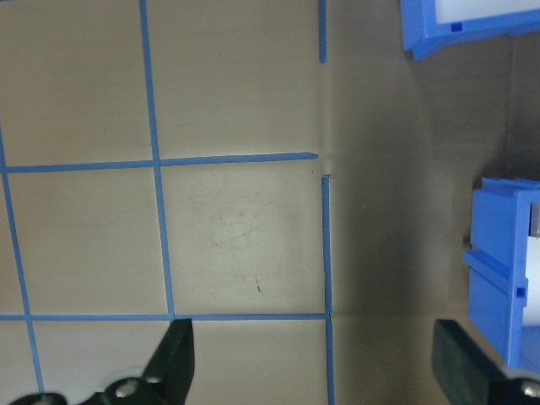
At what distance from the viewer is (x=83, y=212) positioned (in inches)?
22.89

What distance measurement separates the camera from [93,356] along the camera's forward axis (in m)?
0.623

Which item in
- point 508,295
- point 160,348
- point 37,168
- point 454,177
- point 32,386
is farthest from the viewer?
point 32,386

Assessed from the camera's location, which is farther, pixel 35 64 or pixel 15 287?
pixel 15 287

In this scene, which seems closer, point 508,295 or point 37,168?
point 508,295

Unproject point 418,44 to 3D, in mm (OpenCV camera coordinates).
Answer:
(166, -181, 446)

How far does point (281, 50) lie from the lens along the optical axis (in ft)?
1.681

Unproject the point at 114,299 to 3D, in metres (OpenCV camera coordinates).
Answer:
(-0.245, 0.150, 0.601)

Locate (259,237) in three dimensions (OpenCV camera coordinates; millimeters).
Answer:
(-20, 50, 560)

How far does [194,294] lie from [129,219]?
147 millimetres

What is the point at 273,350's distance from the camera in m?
0.588

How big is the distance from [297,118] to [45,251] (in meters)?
0.433

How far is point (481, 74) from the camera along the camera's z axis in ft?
1.612

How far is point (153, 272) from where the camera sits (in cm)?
58.7

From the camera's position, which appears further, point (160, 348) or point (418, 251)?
point (418, 251)

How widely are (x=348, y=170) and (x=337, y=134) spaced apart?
0.050 m

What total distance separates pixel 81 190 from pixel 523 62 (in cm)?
62.1

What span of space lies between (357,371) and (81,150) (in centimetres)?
51.9

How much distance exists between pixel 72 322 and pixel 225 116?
405 mm

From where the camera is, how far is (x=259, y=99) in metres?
0.526

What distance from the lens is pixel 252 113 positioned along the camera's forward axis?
0.530m

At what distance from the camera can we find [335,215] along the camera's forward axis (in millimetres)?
543

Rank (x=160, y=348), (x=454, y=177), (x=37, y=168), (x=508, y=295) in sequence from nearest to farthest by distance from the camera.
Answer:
(x=160, y=348), (x=508, y=295), (x=454, y=177), (x=37, y=168)
